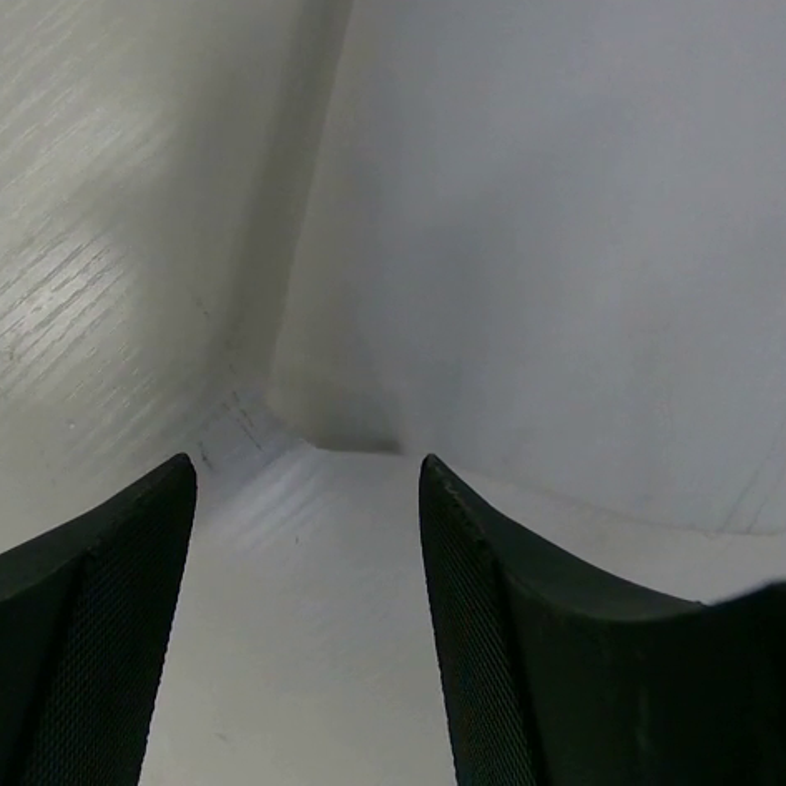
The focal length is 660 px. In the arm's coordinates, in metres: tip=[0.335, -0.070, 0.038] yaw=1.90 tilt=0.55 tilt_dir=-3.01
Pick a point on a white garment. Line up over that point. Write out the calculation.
White garment: pixel (579, 263)
Spot straight below the gripper: (295, 426)
Offset right in the picture: about 0.071 m
Offset up in the picture: about 0.042 m
Picture right, in the arm's axes = (cos(yaw), sin(yaw)) = (cos(1.90), sin(1.90)) = (-0.323, 0.946)
Picture up, in the arm's axes = (-sin(yaw), cos(yaw)) = (-0.946, -0.323)
Move = offset right * picture right + offset up * picture up = 0.071 * (-0.323, 0.946) + 0.042 * (-0.946, -0.323) = (-0.063, 0.054) m
New position = tip + move = (0.335, -0.070) + (-0.063, 0.054) = (0.272, -0.016) m
Length of the move = sqrt((-0.063)^2 + 0.054^2) = 0.083 m
Lined up to begin with (within 0.02 m)? 0.083 >= 0.02, so no
